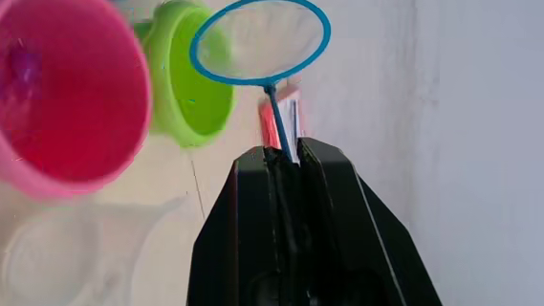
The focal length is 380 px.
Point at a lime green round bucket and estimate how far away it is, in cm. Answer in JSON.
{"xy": [204, 112], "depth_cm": 32.3}
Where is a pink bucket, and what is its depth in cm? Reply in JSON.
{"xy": [94, 40], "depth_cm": 21.5}
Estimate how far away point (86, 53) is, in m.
0.222
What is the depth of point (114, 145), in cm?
22.4
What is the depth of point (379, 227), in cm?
6.2
